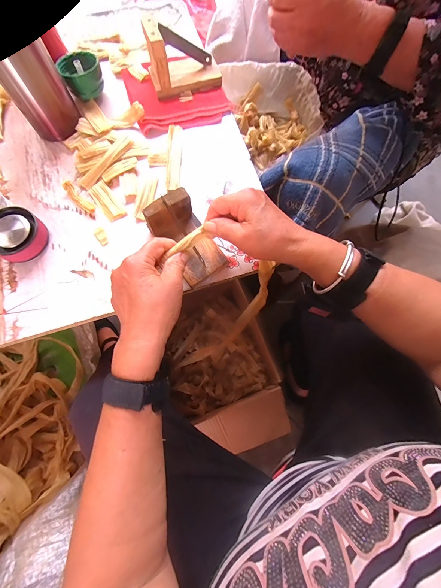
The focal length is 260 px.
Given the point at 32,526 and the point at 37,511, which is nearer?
the point at 32,526

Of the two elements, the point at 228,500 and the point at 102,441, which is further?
the point at 228,500

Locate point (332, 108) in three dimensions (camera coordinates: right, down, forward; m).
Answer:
(0.238, -0.393, 0.551)

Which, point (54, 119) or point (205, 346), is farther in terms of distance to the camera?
point (205, 346)

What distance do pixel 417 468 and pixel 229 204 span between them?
11.05 inches

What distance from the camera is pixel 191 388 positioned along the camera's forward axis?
660 mm

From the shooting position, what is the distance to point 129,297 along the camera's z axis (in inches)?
9.94

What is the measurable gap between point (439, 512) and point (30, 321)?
0.43 metres

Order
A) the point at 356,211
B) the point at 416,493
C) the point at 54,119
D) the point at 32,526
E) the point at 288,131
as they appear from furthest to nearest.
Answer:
1. the point at 356,211
2. the point at 288,131
3. the point at 32,526
4. the point at 54,119
5. the point at 416,493

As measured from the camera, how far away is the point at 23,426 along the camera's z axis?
1.805ft

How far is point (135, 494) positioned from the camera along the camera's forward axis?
21.9 cm

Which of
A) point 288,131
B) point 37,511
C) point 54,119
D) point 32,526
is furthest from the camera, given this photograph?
point 288,131

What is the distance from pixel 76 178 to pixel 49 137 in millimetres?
89

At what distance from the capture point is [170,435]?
1.171ft

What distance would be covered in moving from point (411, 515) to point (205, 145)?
18.81 inches

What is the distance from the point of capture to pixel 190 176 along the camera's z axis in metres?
0.40

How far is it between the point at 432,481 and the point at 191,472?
0.869 ft

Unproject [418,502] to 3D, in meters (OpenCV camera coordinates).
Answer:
(0.137, 0.145, 0.180)

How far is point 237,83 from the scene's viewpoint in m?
0.58

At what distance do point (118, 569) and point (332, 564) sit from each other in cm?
15.5

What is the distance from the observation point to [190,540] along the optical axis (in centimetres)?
29.2

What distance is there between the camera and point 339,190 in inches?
16.77

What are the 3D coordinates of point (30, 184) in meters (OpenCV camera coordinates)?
(-0.283, -0.164, 0.387)
